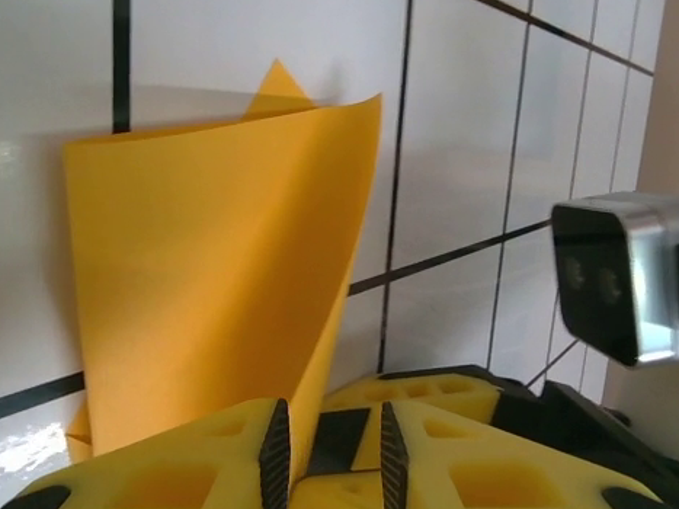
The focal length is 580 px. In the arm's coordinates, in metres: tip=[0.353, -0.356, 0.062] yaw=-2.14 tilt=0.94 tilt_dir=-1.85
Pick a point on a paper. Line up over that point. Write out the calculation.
Paper: pixel (215, 231)
Spot straight below the gripper: (153, 346)
Error right in the image ≈ 0.017 m
Error up in the image ≈ 0.022 m
Image right, in the arm's axes = (cos(yaw), sin(yaw)) = (cos(-2.14), sin(-2.14)) = (-0.539, -0.842)
Image up, in the arm's axes = (-sin(yaw), cos(yaw)) = (0.842, -0.539)
Move = error right * image right + error up * image up = 0.017 * (-0.539, -0.842) + 0.022 * (0.842, -0.539) = (0.009, -0.026) m
Goal = tip + move = (0.353, -0.356) + (0.009, -0.026) = (0.362, -0.382) m
Distance to move = sqrt(0.009^2 + (-0.026)^2) = 0.028 m
Lined up before the move (within 0.02 m)? 0.028 >= 0.02, so no
